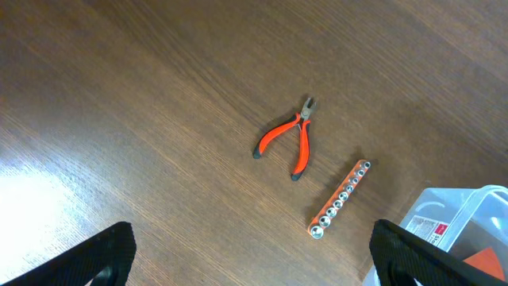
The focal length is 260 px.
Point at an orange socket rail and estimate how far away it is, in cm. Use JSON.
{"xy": [321, 221], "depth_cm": 32.9}
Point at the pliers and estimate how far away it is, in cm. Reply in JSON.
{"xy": [298, 119], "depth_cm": 34.5}
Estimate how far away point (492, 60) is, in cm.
37.0
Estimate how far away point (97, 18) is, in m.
0.36
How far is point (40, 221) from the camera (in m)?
0.33
